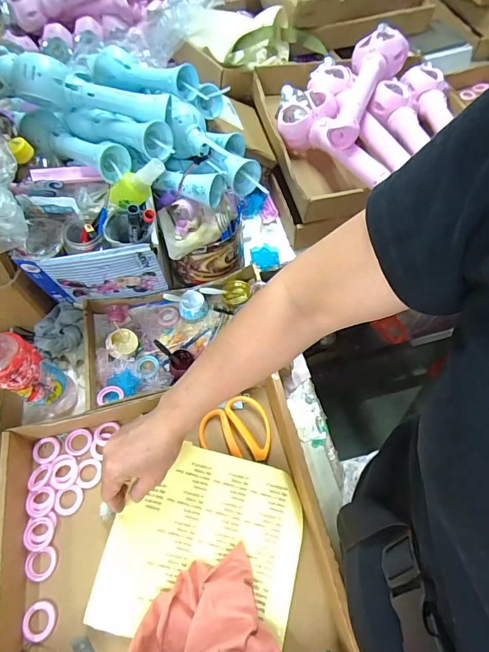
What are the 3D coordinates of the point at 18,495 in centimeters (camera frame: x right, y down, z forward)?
(-29.0, 21.8, 49.9)

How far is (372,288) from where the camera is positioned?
0.273 meters

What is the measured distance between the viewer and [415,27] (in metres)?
0.981

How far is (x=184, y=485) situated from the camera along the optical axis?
491mm

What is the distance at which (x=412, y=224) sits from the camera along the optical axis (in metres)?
0.220

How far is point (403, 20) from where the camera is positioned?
3.145 feet

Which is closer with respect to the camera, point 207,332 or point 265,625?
point 265,625

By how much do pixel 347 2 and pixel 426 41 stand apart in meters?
0.278

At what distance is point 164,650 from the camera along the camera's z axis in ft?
1.406

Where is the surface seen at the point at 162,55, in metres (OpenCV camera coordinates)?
(-0.177, -0.582, 0.838)

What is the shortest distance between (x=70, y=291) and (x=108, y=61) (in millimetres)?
380

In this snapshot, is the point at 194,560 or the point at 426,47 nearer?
the point at 194,560

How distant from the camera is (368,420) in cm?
129.7

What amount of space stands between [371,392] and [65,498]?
3.445ft

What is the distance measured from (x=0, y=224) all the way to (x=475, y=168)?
1.504ft

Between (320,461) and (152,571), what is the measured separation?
0.250 metres

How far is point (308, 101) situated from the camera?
27.66 inches

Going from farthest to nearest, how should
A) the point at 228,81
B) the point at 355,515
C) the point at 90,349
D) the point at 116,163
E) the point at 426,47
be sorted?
the point at 426,47, the point at 228,81, the point at 90,349, the point at 116,163, the point at 355,515

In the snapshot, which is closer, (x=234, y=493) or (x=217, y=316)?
(x=234, y=493)

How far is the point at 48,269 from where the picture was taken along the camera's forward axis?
20.45 inches

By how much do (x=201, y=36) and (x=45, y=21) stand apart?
0.418 metres

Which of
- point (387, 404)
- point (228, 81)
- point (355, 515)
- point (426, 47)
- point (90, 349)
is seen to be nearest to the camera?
point (355, 515)

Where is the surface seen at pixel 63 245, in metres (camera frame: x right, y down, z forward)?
(-0.238, -0.106, 0.513)
